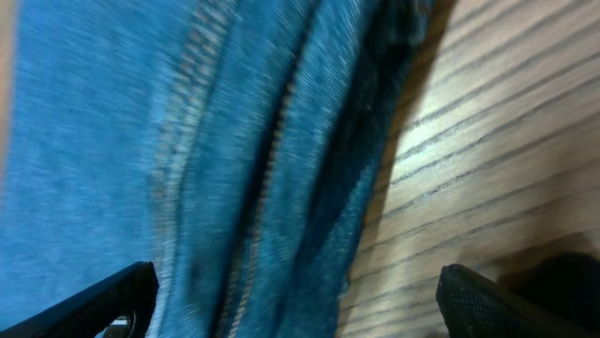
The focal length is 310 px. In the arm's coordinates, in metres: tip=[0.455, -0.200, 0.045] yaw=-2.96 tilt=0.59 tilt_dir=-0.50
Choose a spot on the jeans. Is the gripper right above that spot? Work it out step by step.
Jeans: pixel (202, 108)
Going straight down, the gripper lands at: (324, 257)
Error right in the image ≈ -0.027 m
Error up in the image ≈ 0.053 m
Image right, in the arm's axes = (cos(yaw), sin(yaw)) = (cos(-2.96), sin(-2.96)) = (-0.984, -0.181)
Image up, in the arm's axes = (-sin(yaw), cos(yaw)) = (0.181, -0.984)
Move = error right × image right + error up × image up = -0.027 × (-0.984, -0.181) + 0.053 × (0.181, -0.984) = (0.036, -0.047) m
Target = tip + move = (0.455, -0.200) + (0.036, -0.047) = (0.491, -0.247) m
Distance to move = √(0.036² + (-0.047)²) = 0.059 m
Lined up (within 0.02 m)? 0.059 ≥ 0.02, so no
